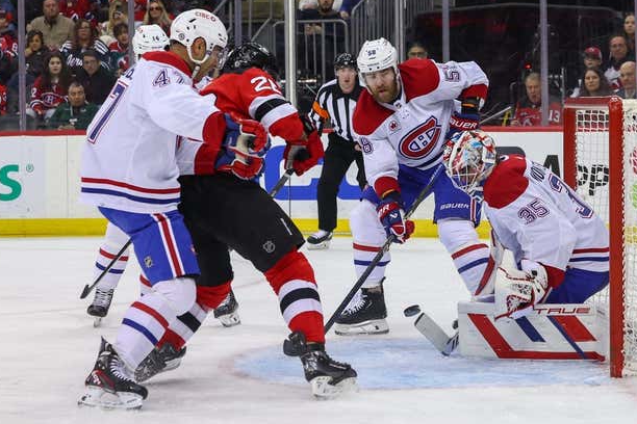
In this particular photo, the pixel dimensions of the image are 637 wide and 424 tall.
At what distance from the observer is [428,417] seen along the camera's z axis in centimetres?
572

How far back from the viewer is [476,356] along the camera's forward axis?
7.25m

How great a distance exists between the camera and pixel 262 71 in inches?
258

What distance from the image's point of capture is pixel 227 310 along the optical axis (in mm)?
8758

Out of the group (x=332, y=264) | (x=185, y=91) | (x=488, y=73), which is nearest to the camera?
(x=185, y=91)

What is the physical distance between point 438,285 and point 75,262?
111 inches

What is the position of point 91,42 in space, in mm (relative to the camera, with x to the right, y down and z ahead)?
(-1479, -1107, 16281)

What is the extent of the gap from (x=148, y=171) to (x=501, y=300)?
135 centimetres

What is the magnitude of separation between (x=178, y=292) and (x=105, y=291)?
9.95 ft

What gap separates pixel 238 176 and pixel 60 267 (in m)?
6.38

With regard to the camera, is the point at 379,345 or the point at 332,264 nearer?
the point at 379,345

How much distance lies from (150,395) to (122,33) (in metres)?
9.80

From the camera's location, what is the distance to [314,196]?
15508mm

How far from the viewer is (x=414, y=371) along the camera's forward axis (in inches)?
273

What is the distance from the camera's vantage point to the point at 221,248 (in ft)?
22.2

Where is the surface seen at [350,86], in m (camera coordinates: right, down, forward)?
(0.17, -0.69, 13.75)

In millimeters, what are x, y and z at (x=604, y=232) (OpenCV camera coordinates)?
(822, 58, 7199)

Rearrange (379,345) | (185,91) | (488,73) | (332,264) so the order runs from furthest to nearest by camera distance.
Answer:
(488,73), (332,264), (379,345), (185,91)

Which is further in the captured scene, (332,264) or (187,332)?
(332,264)

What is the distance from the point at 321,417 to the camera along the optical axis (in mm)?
5747

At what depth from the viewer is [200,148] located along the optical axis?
6.48 metres

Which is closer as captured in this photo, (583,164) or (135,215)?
(135,215)

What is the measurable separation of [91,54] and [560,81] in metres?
3.05
